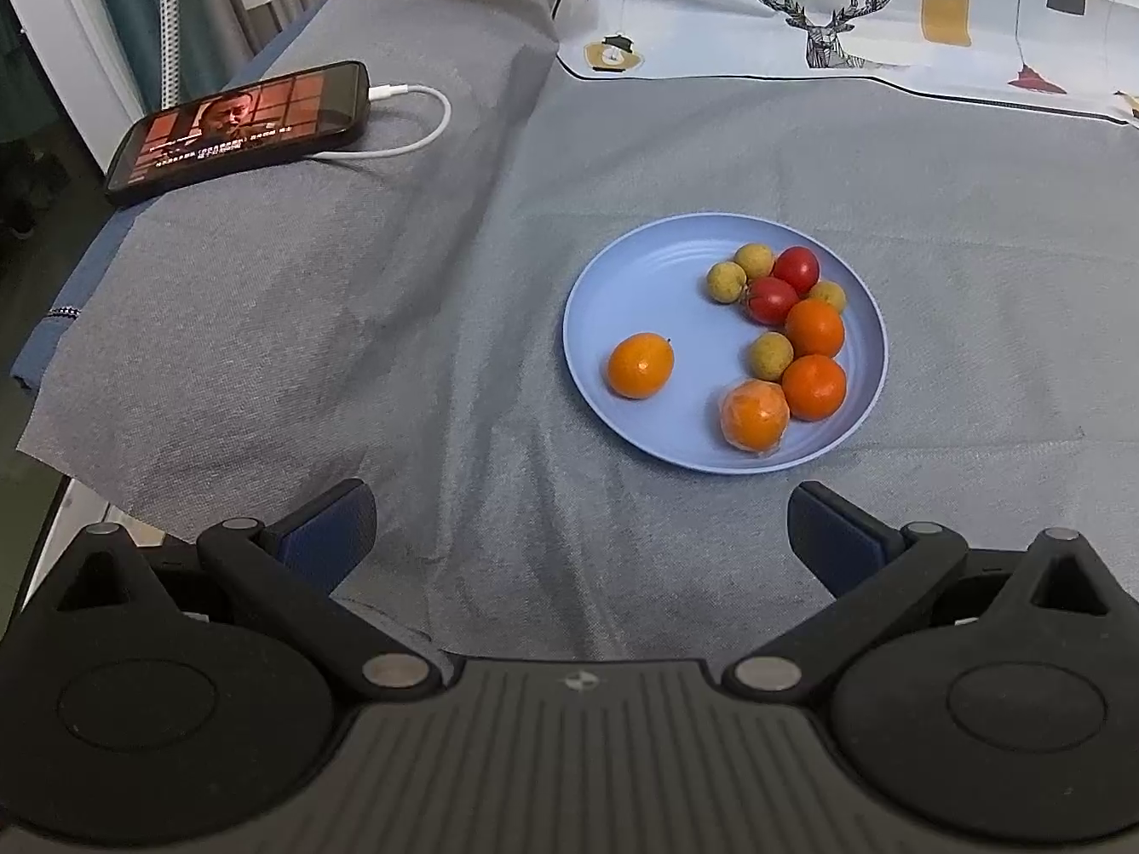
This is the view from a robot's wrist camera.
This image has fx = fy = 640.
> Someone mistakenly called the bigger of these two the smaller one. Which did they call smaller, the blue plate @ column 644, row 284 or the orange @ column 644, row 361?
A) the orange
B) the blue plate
B
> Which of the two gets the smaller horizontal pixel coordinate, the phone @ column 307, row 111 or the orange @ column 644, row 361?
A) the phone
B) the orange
A
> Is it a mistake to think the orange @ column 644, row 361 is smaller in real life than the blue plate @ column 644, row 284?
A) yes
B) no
B
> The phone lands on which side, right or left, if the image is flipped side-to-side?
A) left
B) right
B
